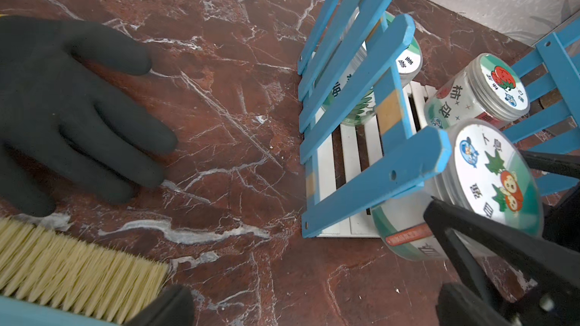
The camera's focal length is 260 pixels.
Is the brush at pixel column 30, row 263 further left than the gripper is?
=> yes
what sideways move puts the gripper in line with the smaller tomato jar at pixel column 485, row 93?
=> right: 0.192 m
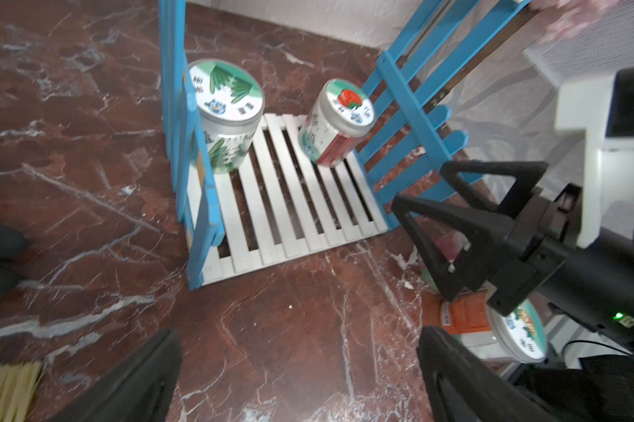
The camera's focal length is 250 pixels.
Is the smaller tomato jar at pixel column 341, row 119 further left than the gripper is?
=> no
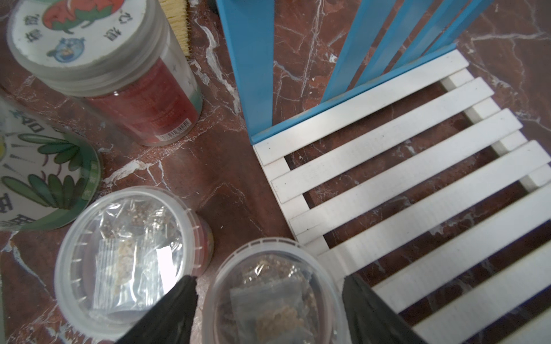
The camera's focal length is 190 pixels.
Is the jar at pixel column 102, row 50 further left than the gripper is?
=> yes
